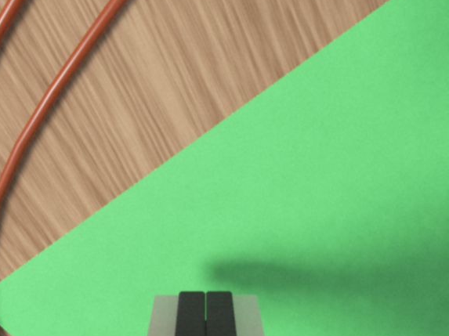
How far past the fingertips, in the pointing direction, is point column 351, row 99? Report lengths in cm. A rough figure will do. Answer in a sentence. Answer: To be level with point column 351, row 99, the gripper must still advance 2 centimeters.
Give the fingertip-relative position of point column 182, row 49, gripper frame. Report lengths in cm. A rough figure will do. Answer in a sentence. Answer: The displacement from the fingertips to point column 182, row 49 in the end-effector frame is 1 centimeter to the left, 7 centimeters up and 2 centimeters forward.
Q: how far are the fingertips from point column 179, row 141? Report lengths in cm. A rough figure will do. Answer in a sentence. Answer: Point column 179, row 141 is located 5 centimeters from the end effector's fingertips.
